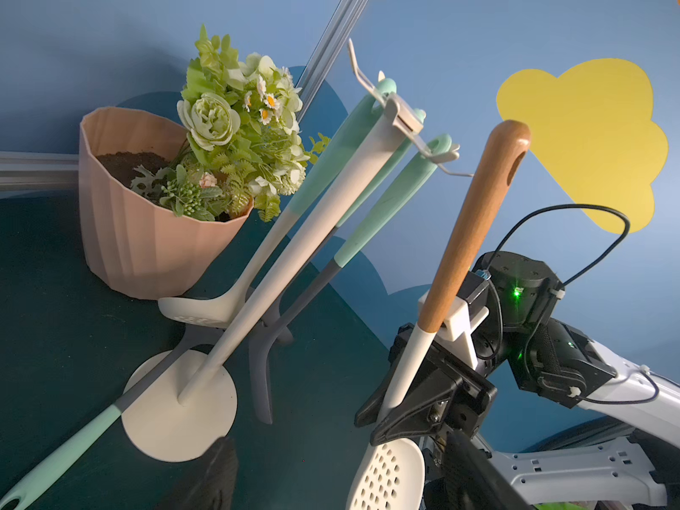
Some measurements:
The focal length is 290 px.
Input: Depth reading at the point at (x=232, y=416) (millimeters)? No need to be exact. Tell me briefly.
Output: Close to 384 millimetres.
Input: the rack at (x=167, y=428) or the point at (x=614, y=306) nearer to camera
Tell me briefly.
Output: The rack at (x=167, y=428).
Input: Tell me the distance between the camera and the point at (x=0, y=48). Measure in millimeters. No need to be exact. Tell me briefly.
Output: It's roughly 300 millimetres from the lens.
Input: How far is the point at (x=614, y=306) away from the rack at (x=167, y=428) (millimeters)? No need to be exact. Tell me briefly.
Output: Somewhere around 808 millimetres.
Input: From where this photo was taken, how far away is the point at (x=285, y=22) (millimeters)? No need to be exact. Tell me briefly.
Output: The camera is 529 millimetres from the point at (x=285, y=22).
